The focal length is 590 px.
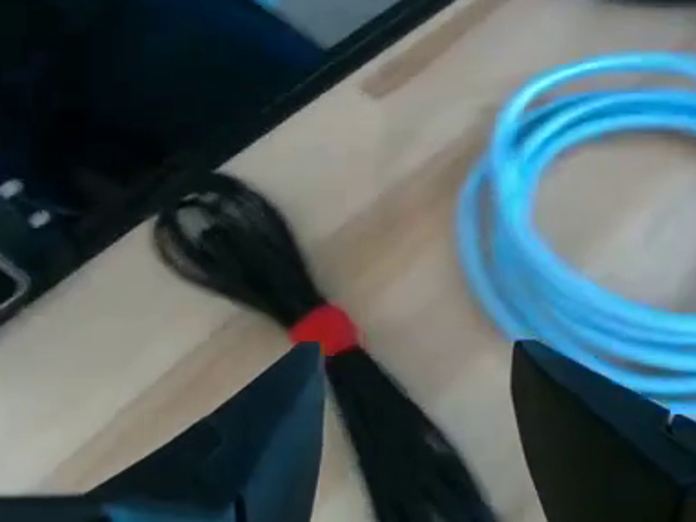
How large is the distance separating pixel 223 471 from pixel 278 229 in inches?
6.66

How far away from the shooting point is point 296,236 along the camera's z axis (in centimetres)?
24.1

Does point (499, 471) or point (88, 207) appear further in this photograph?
point (88, 207)

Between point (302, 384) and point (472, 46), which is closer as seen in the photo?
point (302, 384)

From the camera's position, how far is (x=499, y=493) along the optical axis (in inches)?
7.26

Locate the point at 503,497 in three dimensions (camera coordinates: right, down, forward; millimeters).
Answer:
(49, 75, 184)

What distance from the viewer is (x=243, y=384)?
214 millimetres

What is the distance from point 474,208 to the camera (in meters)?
0.23

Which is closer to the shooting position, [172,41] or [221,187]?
[221,187]

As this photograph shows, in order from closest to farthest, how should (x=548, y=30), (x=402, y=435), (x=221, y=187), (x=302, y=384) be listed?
(x=302, y=384)
(x=402, y=435)
(x=221, y=187)
(x=548, y=30)

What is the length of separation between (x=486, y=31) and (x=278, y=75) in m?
0.10

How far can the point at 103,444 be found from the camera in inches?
8.31

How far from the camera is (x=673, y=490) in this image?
61 mm

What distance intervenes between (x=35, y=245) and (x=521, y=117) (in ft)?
0.66

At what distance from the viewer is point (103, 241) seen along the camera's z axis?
249mm

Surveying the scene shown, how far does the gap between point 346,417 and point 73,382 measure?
4.27 inches

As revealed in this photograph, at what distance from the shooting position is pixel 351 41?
28.7 cm

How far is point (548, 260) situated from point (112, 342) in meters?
0.16

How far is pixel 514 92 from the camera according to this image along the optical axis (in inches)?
10.25

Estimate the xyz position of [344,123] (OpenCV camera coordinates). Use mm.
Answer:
(-1, -61, 265)

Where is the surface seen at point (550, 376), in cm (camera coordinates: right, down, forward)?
(3.2, 1.8, 9.0)

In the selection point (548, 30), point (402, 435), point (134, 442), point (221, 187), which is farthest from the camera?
point (548, 30)
